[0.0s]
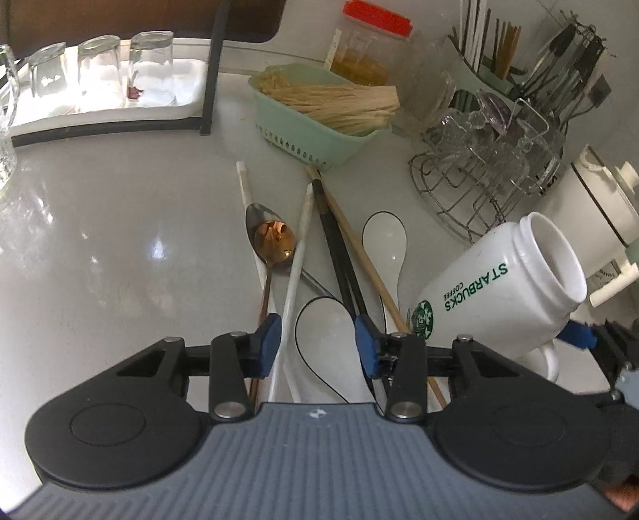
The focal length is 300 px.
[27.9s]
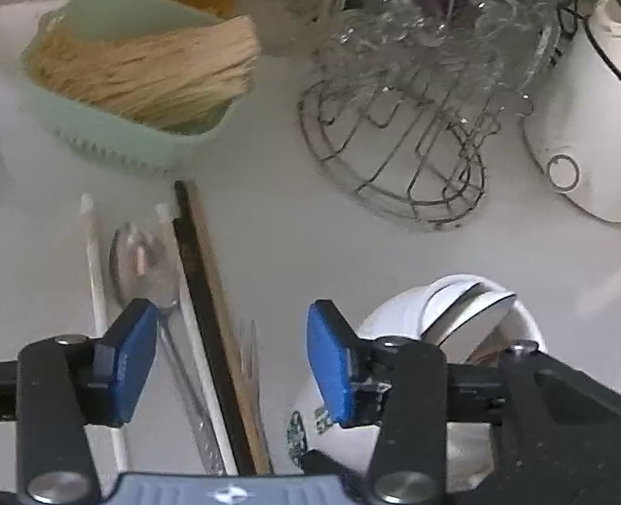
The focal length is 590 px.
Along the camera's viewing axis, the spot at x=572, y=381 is 9.1 cm out.
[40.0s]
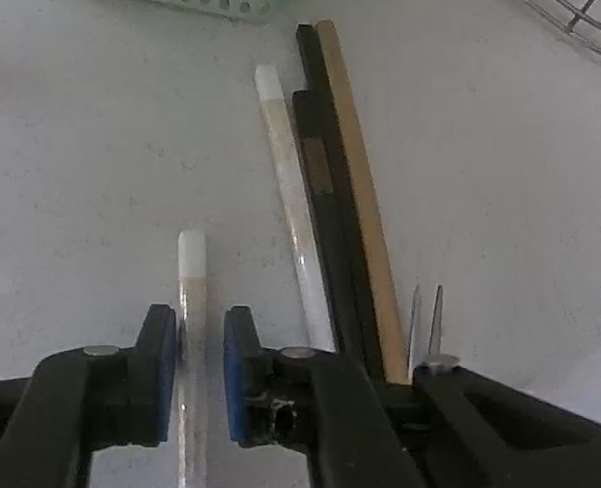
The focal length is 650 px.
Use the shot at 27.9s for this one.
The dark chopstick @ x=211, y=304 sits 33.9 cm from the camera.
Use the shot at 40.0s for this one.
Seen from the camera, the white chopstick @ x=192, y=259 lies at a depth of 18.6 cm.
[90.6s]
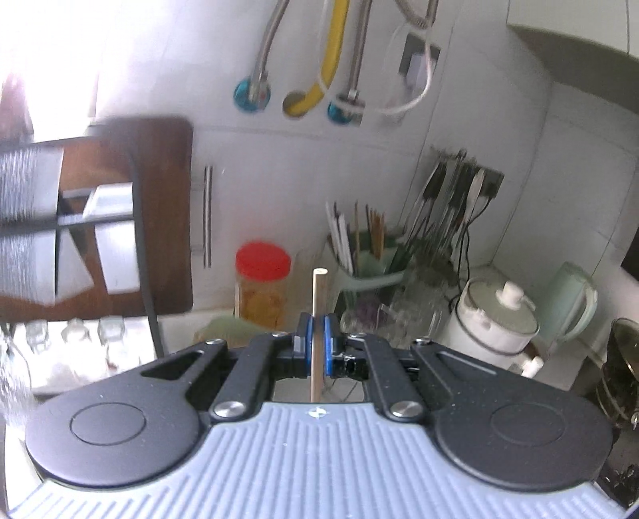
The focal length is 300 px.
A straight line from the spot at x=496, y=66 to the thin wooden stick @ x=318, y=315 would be 82.6 cm long.
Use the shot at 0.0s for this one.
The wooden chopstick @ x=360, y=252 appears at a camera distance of 24.3 cm.
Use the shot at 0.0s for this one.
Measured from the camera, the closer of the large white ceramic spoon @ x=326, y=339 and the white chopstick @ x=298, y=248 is the large white ceramic spoon.
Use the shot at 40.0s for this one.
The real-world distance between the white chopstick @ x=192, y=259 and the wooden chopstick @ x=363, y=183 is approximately 6.0 cm.
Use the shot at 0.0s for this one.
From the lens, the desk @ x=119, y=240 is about 19.0 cm away.
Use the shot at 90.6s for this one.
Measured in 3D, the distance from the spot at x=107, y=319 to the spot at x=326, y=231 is 43.2 cm.
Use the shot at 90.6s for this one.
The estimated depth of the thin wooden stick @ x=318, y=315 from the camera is 12.7 cm.
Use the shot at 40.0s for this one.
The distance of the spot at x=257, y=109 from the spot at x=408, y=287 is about 7.7 cm.
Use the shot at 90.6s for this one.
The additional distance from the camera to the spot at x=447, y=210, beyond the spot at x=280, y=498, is 57.2 cm.
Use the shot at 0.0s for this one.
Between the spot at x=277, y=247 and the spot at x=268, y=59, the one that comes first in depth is the spot at x=277, y=247.
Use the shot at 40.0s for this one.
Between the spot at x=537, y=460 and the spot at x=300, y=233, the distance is 13.1 cm.
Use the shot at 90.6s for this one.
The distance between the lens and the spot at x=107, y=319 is 37.0 cm.
